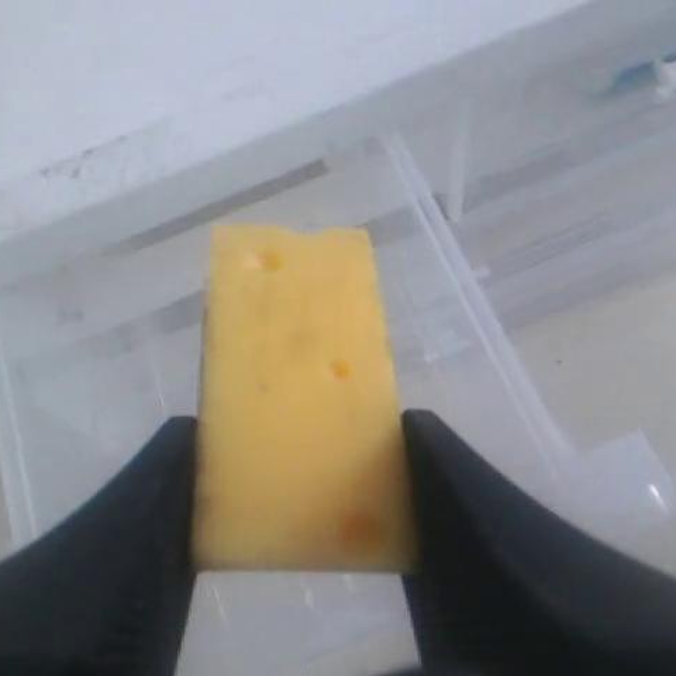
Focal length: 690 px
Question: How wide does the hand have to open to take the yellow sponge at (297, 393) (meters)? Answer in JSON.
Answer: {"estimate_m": 0.033}

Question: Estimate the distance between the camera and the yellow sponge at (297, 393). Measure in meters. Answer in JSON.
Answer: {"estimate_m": 0.115}

